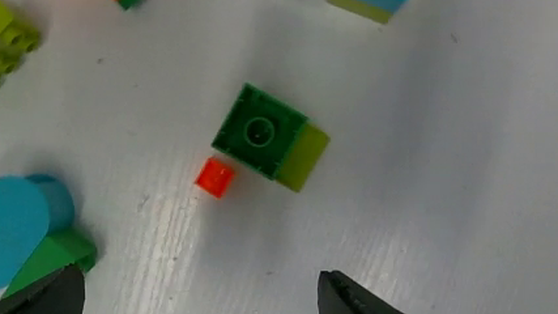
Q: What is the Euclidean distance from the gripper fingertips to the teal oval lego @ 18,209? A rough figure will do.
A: About 0.14 m.
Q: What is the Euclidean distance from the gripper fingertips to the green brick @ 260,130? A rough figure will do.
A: About 0.10 m.
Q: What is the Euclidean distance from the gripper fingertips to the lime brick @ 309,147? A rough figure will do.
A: About 0.13 m.
